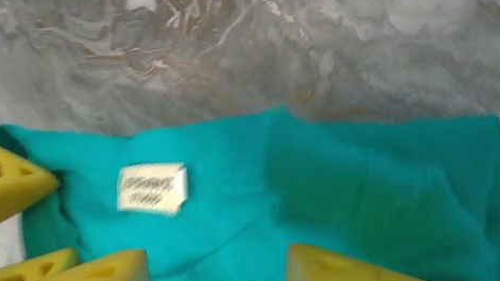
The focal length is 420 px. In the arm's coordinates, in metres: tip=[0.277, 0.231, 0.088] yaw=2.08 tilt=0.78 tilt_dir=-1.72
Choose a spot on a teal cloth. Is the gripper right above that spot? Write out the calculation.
Teal cloth: at (412, 198)
Where the gripper would land: (288, 232)
Gap right in the picture: about 0.032 m
Gap up in the picture: about 0.012 m
Picture right, in the arm's axes = (cos(yaw), sin(yaw)) = (cos(2.08), sin(2.08)) = (-0.487, 0.873)
Picture up, in the arm's axes = (-sin(yaw), cos(yaw)) = (-0.873, -0.487)
Move = gap right * picture right + gap up * picture up = 0.032 * (-0.487, 0.873) + 0.012 * (-0.873, -0.487) = (-0.026, 0.022) m
Target = tip + move = (0.277, 0.231) + (-0.026, 0.022) = (0.251, 0.253) m
Distance to move = sqrt((-0.026)^2 + 0.022^2) = 0.034 m
Lined up (within 0.02 m)? 0.034 >= 0.02, so no
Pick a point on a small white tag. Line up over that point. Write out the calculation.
Small white tag: at (151, 188)
Where the gripper would land: (288, 232)
Gap right in the picture: about -0.049 m
Gap up in the picture: about 0.009 m
Picture right, in the arm's axes = (cos(yaw), sin(yaw)) = (cos(2.08), sin(2.08)) = (-0.487, 0.873)
Picture up, in the arm's axes = (-sin(yaw), cos(yaw)) = (-0.873, -0.487)
Move = gap right * picture right + gap up * picture up = -0.049 * (-0.487, 0.873) + 0.009 * (-0.873, -0.487) = (0.016, -0.047) m
Target = tip + move = (0.277, 0.231) + (0.016, -0.047) = (0.293, 0.184) m
Distance to move = sqrt(0.016^2 + (-0.047)^2) = 0.050 m
Already lined up (within 0.02 m)? 0.050 >= 0.02, so no
